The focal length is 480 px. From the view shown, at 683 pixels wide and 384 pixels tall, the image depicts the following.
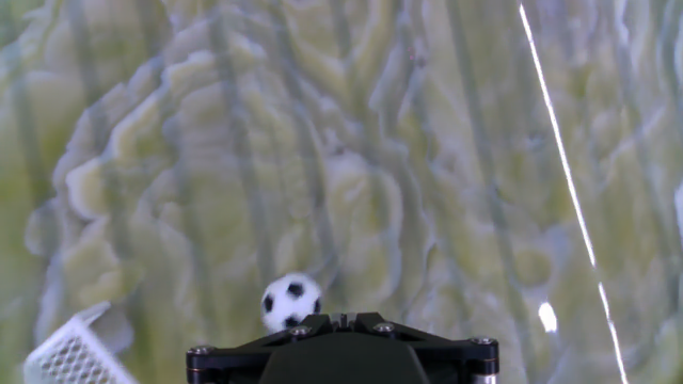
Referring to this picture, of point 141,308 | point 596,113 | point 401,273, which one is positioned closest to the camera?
point 141,308

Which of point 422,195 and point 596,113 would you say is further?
point 596,113

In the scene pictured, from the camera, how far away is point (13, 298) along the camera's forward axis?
27.8cm

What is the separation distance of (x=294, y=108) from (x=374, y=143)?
0.057 meters

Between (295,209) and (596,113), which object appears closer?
(295,209)

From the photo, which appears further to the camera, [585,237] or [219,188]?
[585,237]

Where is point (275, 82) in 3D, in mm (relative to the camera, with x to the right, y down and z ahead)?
(-45, -74, 309)

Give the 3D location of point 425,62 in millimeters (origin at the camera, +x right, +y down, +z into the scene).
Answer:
(54, -92, 324)

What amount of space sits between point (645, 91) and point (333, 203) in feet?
0.796

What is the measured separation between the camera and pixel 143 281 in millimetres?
290

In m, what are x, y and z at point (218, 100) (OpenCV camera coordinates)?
(-0.080, -0.061, 0.302)

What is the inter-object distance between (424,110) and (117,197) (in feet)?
0.658

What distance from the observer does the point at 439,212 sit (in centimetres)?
32.1

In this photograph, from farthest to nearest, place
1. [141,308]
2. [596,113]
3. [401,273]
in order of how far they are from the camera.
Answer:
[596,113], [401,273], [141,308]

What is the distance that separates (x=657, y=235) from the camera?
1.136ft

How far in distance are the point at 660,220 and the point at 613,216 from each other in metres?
0.039

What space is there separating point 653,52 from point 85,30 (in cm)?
38.8

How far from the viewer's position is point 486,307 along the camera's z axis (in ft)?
1.061

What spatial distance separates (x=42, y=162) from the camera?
28.4 cm

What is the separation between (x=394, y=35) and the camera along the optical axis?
0.322m

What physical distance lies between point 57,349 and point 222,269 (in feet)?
0.319

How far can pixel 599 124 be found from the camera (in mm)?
343

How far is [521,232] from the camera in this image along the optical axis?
329mm
